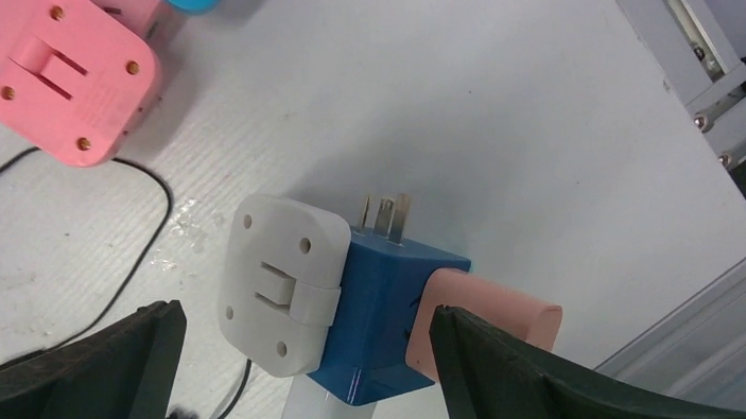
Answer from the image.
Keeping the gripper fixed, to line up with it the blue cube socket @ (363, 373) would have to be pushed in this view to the left.
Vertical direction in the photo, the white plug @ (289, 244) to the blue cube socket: down.
